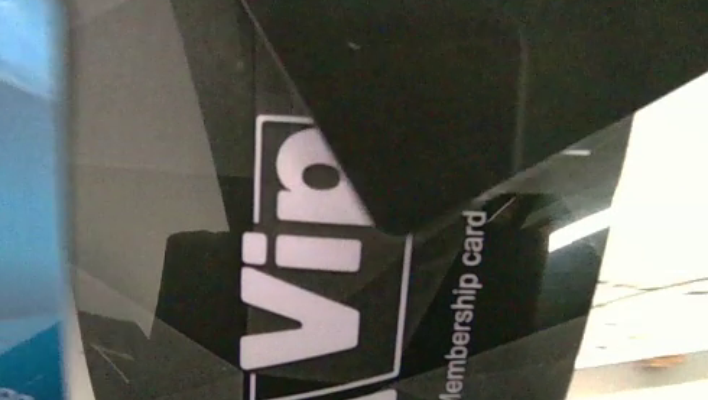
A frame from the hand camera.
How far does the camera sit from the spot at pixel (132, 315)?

62 mm

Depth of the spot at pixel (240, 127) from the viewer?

56 mm

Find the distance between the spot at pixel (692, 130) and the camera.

89 mm

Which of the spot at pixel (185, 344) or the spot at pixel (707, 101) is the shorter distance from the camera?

the spot at pixel (185, 344)

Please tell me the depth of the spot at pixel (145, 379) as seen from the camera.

64 mm

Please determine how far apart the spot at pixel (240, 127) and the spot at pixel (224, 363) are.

24 mm

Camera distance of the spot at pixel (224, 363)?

62 mm

